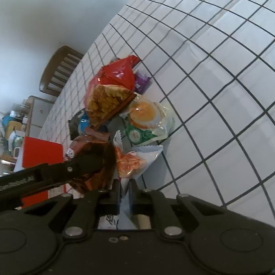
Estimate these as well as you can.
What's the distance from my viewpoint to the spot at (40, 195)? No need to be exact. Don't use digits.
eleven inches

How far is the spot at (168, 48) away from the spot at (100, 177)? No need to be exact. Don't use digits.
eight inches

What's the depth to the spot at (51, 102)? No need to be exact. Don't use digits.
forty-seven inches

